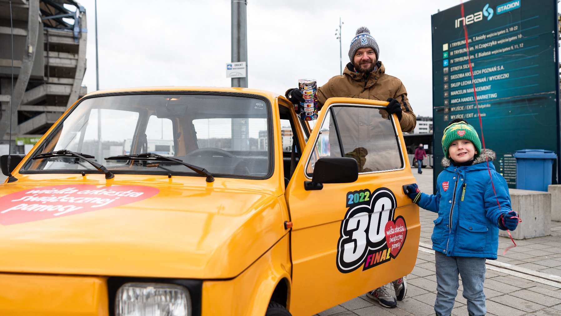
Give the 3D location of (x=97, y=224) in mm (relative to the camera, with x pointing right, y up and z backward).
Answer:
(-721, -263, -1723)

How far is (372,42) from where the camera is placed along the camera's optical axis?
4129mm

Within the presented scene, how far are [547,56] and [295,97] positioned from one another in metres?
7.22

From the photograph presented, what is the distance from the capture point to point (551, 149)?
8391 mm

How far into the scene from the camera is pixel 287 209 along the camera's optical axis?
7.69 feet

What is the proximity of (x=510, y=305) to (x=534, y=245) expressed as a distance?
3.10 metres

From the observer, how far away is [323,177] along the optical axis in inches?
92.7

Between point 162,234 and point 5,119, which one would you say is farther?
point 5,119

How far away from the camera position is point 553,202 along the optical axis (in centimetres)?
874

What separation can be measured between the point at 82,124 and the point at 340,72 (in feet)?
136

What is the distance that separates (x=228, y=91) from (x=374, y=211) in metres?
1.29

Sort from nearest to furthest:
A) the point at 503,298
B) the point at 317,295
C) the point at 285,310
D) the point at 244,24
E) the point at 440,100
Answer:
the point at 285,310 → the point at 317,295 → the point at 503,298 → the point at 244,24 → the point at 440,100

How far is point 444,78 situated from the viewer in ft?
34.4

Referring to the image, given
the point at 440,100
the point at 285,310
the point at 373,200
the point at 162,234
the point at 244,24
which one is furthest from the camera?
the point at 440,100

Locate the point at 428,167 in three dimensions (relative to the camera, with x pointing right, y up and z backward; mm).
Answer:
(11184, -698, -33094)

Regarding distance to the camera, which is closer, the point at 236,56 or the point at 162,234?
the point at 162,234

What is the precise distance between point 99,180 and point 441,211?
8.12 ft

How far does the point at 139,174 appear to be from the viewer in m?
2.49

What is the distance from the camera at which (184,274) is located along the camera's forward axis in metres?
1.52

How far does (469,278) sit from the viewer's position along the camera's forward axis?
320cm

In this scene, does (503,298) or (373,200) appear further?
(503,298)

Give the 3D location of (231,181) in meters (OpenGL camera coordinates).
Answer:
(-0.27, -0.13, -2.40)

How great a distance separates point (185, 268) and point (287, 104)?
185cm
